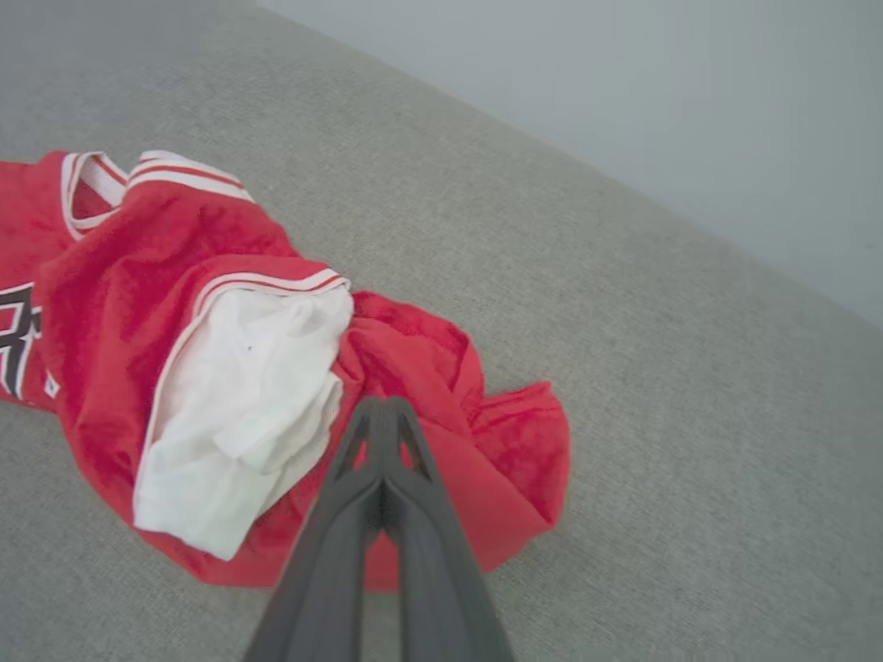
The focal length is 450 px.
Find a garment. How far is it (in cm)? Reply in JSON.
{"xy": [106, 291], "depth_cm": 17.8}
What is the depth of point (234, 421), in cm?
15.9
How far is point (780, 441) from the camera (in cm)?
23.7
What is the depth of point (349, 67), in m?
0.370
